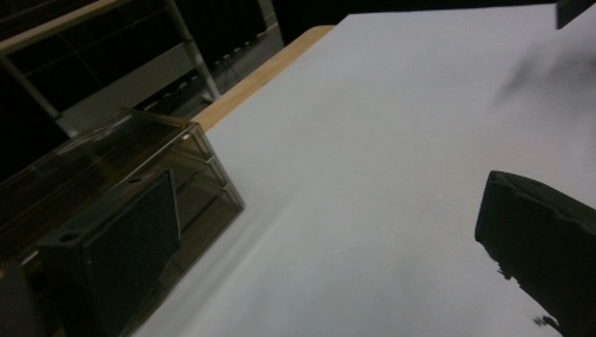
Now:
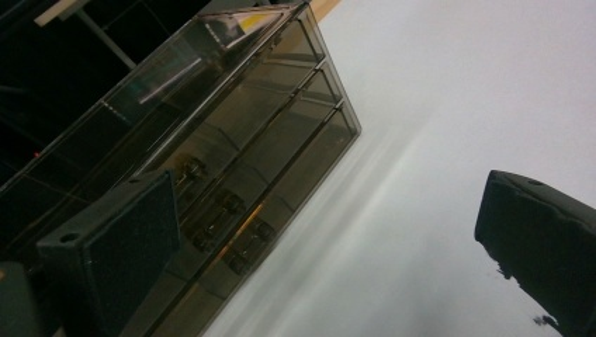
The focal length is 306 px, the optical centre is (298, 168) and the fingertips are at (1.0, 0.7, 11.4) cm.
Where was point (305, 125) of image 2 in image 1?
[203, 195]
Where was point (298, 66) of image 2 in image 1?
[193, 159]
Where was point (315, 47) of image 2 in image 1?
[203, 149]
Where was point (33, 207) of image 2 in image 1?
out of view
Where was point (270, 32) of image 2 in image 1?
[177, 134]
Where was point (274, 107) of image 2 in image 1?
[182, 180]
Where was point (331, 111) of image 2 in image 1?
[219, 191]
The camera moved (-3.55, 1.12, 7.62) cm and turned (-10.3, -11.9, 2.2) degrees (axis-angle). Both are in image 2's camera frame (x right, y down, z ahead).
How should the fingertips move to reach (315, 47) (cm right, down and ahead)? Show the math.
Same point in image 1: (203, 149)
Lens distortion: small
Corrected for the turn = (203, 149) rotated by (10.3, 11.9, -2.2) degrees = (266, 97)
Disparity in y = 97 − 47 = 50 px
Pixels from centre = 97 − 168 = -71 px
Depth = (focal length × move down − pixels from centre × move ahead) ÷ disparity = (306 × 1.12 − (-71) × 7.62) ÷ 50 = (342.72 − (-541.02)) ÷ 50 = 883.74 ÷ 50 = 17.7 cm
Right of the camera = (x − centre x) × depth ÷ focal length = (315 − 298) × 17.7 ÷ 306 = 1.0 cm
Down from the camera = (y − centre y) × depth ÷ focal length = (47 − 168) × 17.7 ÷ 306 = -7.0 cm
From the fingertips = (right, down, depth) − fingertips = (1.0, -7.0, 17.7) − (1.0, 0.7, 11.4) = (0.0, -7.7, 6.3) cm
If I closed now, would that point be between the fingertips? no
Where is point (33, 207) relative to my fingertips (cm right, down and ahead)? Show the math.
Same point in image 1: out of view, so can't triangulate
Depth ≈ 21.5 cm
Right of the camera ≈ -18.8 cm
Down from the camera ≈ 2.7 cm
From the fingertips = (right, down, depth) − fingertips = (-18.8, 2.7, 21.5) − (1.0, 0.7, 11.4) = (-19.8, 2.0, 10.1) cm
If I closed now, would that point be between the fingertips? no
